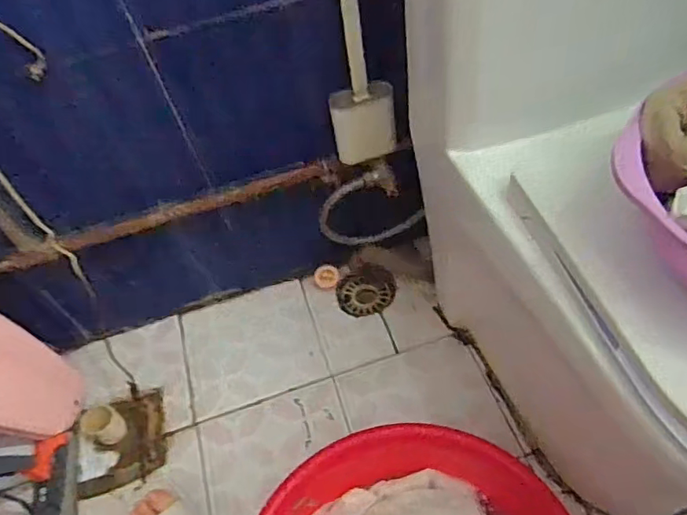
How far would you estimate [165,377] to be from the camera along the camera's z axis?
982 mm

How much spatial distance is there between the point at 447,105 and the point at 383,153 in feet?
0.79

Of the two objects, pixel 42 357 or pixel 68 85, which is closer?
pixel 68 85

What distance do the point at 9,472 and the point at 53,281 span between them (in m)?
0.30

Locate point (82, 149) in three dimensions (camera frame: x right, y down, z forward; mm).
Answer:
(-351, -141, 763)

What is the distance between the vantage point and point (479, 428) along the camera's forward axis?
849 millimetres

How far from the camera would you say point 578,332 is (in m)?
0.48

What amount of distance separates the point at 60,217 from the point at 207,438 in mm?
411

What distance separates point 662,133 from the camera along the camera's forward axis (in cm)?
42.7

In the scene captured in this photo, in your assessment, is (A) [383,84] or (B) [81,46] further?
(A) [383,84]

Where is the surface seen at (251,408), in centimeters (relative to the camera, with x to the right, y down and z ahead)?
(-15.6, 26.6, 91.9)

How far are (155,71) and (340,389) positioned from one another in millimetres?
554

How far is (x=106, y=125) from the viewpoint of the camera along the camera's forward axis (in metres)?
0.75

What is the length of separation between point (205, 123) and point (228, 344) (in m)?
0.42

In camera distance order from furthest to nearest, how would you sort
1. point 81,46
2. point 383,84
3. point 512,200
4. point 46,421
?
point 46,421 > point 383,84 > point 81,46 > point 512,200

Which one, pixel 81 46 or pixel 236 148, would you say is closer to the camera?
pixel 81 46

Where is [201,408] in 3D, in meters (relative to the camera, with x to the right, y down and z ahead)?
(-0.246, 0.268, 0.933)

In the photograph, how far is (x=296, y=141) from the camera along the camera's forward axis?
0.88 m

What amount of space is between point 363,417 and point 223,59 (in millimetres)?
576

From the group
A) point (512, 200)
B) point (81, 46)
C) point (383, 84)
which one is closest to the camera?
point (512, 200)

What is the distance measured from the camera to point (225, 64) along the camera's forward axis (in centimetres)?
76.6

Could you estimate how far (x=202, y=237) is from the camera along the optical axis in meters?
1.00

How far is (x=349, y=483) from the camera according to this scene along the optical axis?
2.362 ft
